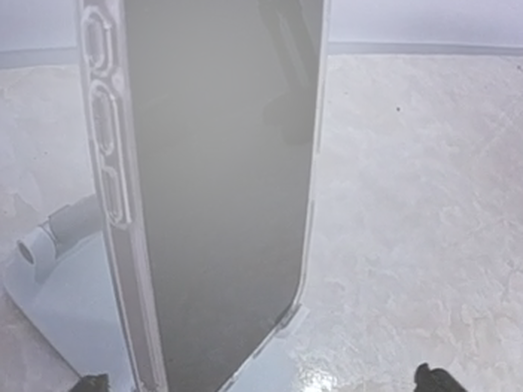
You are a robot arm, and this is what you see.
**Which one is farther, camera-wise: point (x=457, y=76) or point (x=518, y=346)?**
Point (x=457, y=76)

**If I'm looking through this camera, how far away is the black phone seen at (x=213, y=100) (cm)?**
About 10cm

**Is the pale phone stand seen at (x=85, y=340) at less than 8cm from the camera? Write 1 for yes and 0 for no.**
0

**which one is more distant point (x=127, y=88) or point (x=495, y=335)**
Point (x=495, y=335)

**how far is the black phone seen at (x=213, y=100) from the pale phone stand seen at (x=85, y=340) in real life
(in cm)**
About 13cm

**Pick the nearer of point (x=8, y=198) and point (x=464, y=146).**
Point (x=8, y=198)

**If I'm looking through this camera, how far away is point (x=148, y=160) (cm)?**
About 9cm

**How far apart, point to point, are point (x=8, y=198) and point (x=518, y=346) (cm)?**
About 28cm

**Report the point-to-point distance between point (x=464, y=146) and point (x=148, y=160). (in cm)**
About 35cm

